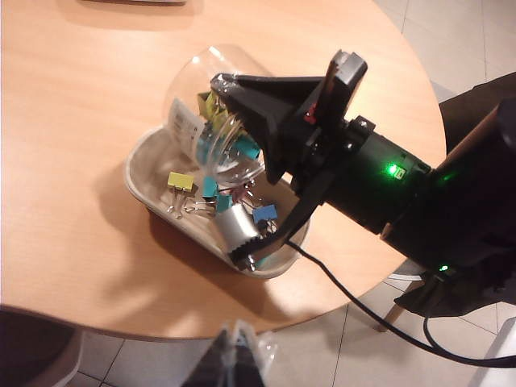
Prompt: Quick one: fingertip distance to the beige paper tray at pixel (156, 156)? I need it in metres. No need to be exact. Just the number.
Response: 0.31

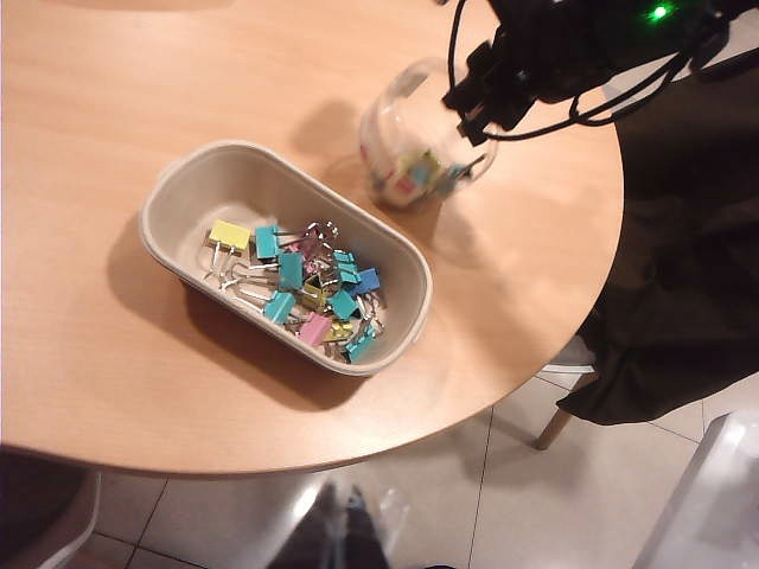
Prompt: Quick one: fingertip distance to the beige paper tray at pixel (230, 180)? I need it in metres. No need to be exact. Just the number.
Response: 0.32

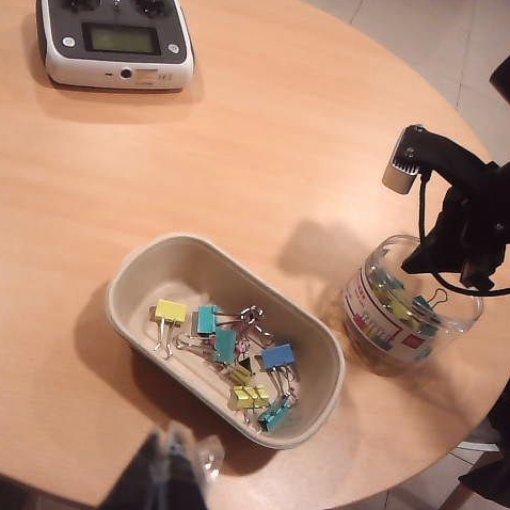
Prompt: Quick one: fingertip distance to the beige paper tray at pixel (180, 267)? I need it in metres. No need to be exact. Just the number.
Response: 0.33

